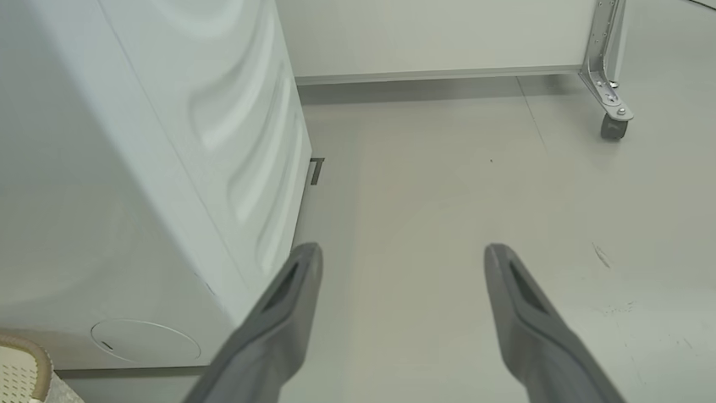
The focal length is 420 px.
For this image, determine the depth of the point at (x=513, y=164).
Options: 38 cm | 77 cm
77 cm
Which is farther out, the point at (x=201, y=350) or the point at (x=167, y=288)?
Options: the point at (x=201, y=350) | the point at (x=167, y=288)
the point at (x=201, y=350)
Guess how far the point at (x=557, y=41) is from the lens.
Options: 43 cm | 162 cm | 84 cm
84 cm
Distance of the point at (x=201, y=350) relative to the point at (x=167, y=288)?
Options: 12 cm | 6 cm
12 cm
How far is the point at (x=457, y=226) away from the point at (x=557, y=41)?
Options: 46 cm | 80 cm
46 cm
Say the depth of the point at (x=553, y=2).
Options: 44 cm | 79 cm
79 cm
Camera-to-point at (x=272, y=222) range?
Options: 57 cm | 28 cm | 118 cm
57 cm
What's the camera's distance to the point at (x=457, y=226)?
Options: 114 cm | 67 cm
67 cm
